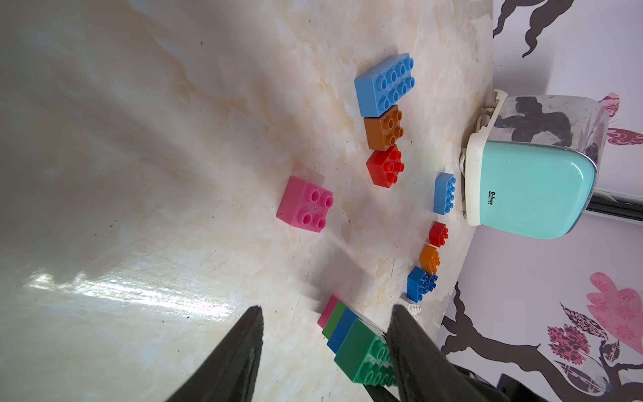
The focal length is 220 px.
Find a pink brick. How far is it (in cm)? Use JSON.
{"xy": [306, 201], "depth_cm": 15.6}
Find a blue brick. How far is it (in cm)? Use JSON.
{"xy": [387, 81], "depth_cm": 18.9}
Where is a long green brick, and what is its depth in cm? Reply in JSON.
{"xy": [362, 357], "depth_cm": 15.1}
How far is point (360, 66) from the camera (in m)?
0.191
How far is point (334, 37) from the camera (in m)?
0.165
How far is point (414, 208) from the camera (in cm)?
34.2
